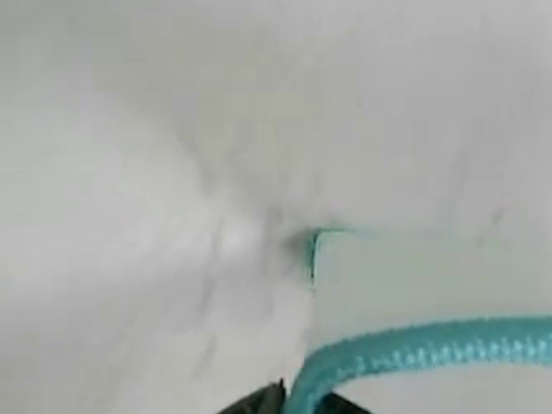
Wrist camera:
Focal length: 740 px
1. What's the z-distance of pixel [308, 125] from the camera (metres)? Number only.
0.291
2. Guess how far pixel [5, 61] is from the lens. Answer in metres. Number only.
0.283
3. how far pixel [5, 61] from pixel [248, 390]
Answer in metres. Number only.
0.151
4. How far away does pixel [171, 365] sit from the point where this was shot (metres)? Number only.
0.282
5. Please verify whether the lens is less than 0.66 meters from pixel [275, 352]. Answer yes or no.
yes
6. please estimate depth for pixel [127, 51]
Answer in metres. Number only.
0.287
